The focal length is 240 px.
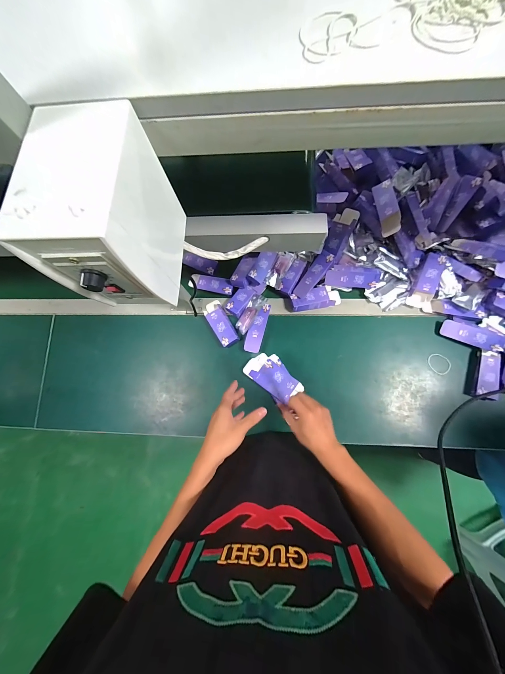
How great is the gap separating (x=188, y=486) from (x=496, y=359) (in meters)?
0.815

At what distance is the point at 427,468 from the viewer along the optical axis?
129.4cm

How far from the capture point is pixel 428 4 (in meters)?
0.220

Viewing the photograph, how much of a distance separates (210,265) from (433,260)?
64.2cm

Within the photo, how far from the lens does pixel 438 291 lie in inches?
26.95

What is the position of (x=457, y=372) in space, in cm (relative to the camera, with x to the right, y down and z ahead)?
(56.5, 9.9, 65.4)

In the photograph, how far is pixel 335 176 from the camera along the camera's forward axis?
0.698 meters

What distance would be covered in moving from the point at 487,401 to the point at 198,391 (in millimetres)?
791

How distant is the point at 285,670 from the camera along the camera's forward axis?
0.807 ft

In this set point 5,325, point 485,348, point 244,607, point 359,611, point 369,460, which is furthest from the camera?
point 369,460

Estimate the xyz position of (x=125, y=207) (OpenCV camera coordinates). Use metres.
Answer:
(-0.118, -0.121, 0.220)

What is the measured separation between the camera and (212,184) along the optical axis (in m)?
0.647

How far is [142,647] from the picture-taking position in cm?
22.8

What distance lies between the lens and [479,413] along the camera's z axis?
63.7 centimetres

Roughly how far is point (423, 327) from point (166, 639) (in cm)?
79.2

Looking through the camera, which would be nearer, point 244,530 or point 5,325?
point 244,530

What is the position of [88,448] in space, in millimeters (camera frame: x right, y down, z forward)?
(-1041, 707, 1500)

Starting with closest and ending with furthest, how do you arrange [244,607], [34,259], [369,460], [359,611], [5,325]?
[244,607]
[34,259]
[359,611]
[5,325]
[369,460]

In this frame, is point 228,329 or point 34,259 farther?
point 228,329

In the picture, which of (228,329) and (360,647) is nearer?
(360,647)

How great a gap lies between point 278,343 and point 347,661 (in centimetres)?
55.8

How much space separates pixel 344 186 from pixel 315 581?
845mm

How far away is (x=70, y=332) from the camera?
833 millimetres
